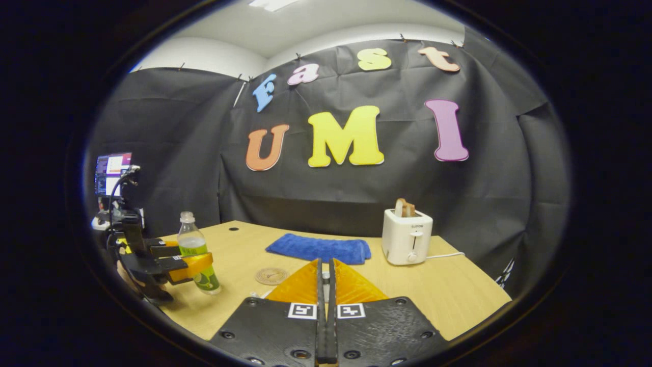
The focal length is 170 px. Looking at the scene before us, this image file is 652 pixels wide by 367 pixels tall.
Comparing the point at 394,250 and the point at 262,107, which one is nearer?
the point at 394,250

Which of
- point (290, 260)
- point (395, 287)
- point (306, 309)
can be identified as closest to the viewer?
point (306, 309)

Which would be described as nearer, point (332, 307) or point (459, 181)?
point (332, 307)

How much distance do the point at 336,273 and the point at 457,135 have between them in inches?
27.13

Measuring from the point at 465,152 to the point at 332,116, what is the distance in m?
0.64

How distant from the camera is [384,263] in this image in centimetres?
42.7

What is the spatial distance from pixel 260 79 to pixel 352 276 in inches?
66.82

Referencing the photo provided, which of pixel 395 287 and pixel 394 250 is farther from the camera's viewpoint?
pixel 394 250

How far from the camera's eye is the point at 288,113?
0.89 m

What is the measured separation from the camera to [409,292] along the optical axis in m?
0.26

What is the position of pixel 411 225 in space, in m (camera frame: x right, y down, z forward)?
(0.219, 0.113, 0.377)

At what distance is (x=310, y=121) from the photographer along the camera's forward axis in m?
0.80

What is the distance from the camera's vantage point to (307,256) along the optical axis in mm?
495

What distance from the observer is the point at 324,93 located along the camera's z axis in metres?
0.79

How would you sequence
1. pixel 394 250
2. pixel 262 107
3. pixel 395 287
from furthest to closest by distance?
pixel 262 107 > pixel 394 250 > pixel 395 287

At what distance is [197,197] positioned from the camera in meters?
0.94

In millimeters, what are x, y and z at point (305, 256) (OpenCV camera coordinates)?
(-71, 259, 498)

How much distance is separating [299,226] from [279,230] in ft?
0.38

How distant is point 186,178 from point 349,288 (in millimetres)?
1318

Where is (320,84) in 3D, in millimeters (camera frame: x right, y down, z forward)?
(-42, -705, 814)

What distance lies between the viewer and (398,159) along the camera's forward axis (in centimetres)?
59.9

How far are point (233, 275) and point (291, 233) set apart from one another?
0.38 metres

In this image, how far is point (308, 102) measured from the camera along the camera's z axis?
0.83m
